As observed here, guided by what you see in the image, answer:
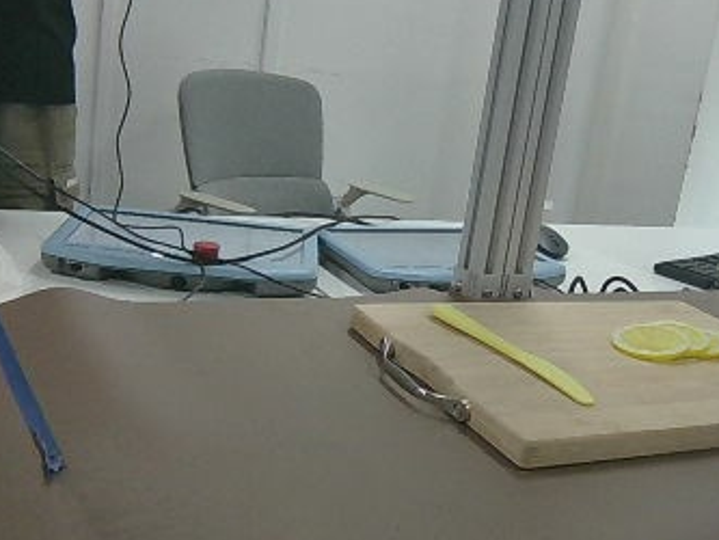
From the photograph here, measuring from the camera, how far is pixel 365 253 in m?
1.266

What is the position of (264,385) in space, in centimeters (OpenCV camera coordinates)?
(-5.8, 7.1, 62.6)

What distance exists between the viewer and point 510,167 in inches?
31.99

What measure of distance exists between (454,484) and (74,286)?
2.229 feet

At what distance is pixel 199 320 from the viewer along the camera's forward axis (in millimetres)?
725

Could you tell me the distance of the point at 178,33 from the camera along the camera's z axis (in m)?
2.632

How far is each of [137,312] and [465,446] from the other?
0.271m

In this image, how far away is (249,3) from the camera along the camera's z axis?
2.688 meters

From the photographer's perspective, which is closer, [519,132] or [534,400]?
[534,400]

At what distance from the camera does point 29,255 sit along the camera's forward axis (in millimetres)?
1182

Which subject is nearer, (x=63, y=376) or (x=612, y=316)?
(x=63, y=376)

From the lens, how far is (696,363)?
709mm

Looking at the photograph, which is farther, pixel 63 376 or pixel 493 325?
pixel 493 325

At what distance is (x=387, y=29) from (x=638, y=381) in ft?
7.752

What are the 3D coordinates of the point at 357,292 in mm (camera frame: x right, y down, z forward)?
(-2, 27, 1191)

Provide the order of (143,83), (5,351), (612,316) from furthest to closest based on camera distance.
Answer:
(143,83) → (612,316) → (5,351)

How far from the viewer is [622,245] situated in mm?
1666

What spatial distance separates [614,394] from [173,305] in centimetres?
32.4

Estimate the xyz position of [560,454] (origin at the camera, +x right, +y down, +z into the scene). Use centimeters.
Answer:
(11.2, 10.3, 55.1)

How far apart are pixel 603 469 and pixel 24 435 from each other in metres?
0.309

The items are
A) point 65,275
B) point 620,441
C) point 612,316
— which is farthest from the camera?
point 65,275

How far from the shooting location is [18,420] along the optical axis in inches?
21.37

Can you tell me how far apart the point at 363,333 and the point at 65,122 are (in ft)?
3.656
